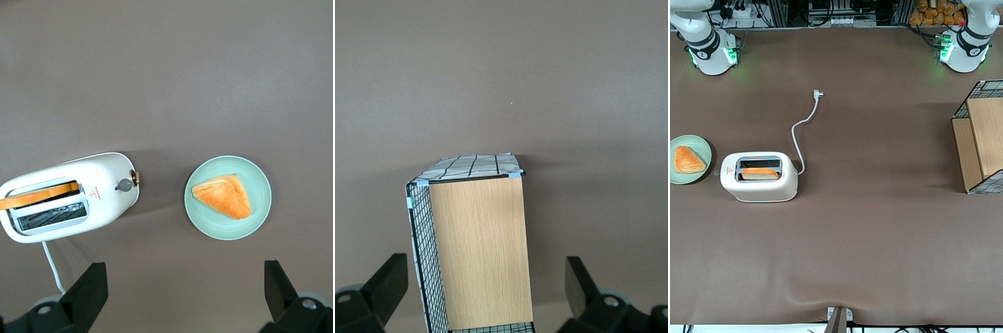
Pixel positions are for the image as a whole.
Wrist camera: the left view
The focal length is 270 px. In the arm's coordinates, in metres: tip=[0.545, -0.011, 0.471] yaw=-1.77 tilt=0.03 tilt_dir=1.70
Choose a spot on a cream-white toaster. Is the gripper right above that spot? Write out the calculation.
Cream-white toaster: pixel (66, 198)
Spot straight below the gripper: (207, 163)
Gap right in the picture: about -0.252 m
Gap up in the picture: about -0.043 m
Picture right, in the arm's axes = (cos(yaw), sin(yaw)) = (cos(-1.77), sin(-1.77)) = (-0.198, -0.980)
Picture up, in the arm's axes = (-sin(yaw), cos(yaw)) = (0.980, -0.198)
Move = gap right * picture right + gap up * picture up = -0.252 * (-0.198, -0.980) + (-0.043) * (0.980, -0.198) = (0.008, 0.255) m
Goal = tip + move = (0.545, -0.011) + (0.008, 0.255) = (0.553, 0.244) m
Length of the move = sqrt(0.008^2 + 0.255^2) = 0.255 m
Lined up (within 0.02 m)? 0.255 >= 0.02, so no
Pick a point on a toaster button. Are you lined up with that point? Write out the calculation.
Toaster button: pixel (124, 184)
Spot straight below the gripper: (207, 163)
Gap right in the picture: about -0.147 m
Gap up in the picture: about -0.021 m
Picture right, in the arm's axes = (cos(yaw), sin(yaw)) = (cos(-1.77), sin(-1.77)) = (-0.198, -0.980)
Picture up, in the arm's axes = (-sin(yaw), cos(yaw)) = (0.980, -0.198)
Move = gap right * picture right + gap up * picture up = -0.147 * (-0.198, -0.980) + (-0.021) * (0.980, -0.198) = (0.009, 0.148) m
Goal = tip + move = (0.545, -0.011) + (0.009, 0.148) = (0.554, 0.137) m
Length of the move = sqrt(0.009^2 + 0.148^2) = 0.148 m
Lined up (within 0.02 m)? 0.148 >= 0.02, so no
